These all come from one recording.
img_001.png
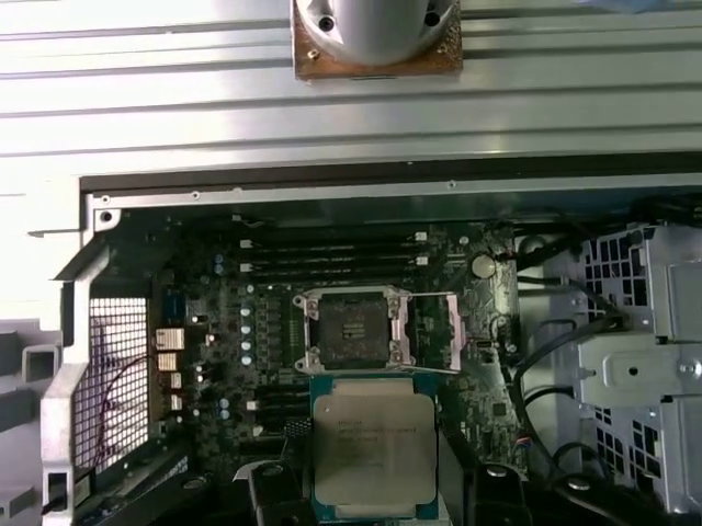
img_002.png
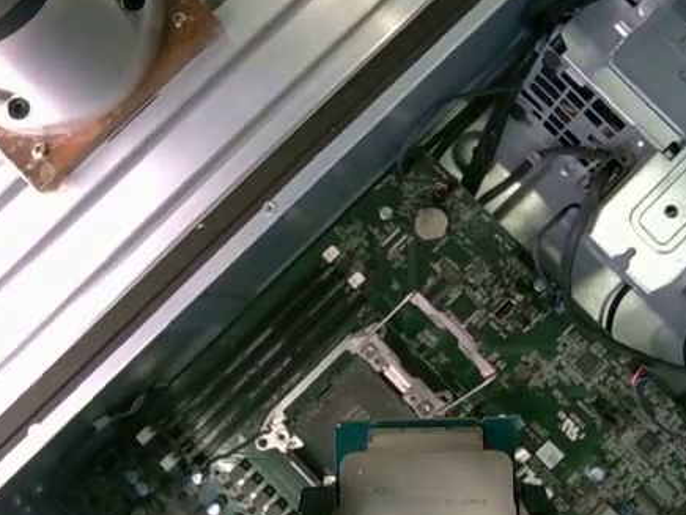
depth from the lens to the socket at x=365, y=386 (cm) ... 36.4
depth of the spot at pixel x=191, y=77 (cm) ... 41.4
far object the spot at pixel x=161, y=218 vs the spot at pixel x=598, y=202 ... spot at pixel x=161, y=218
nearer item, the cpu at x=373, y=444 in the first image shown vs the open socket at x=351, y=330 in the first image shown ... cpu
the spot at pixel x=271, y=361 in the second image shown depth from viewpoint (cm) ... 37.1
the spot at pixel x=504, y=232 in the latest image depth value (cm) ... 36.8
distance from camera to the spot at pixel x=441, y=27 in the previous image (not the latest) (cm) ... 38.8
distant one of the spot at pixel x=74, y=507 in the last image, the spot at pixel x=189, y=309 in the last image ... spot at pixel x=74, y=507 in the last image
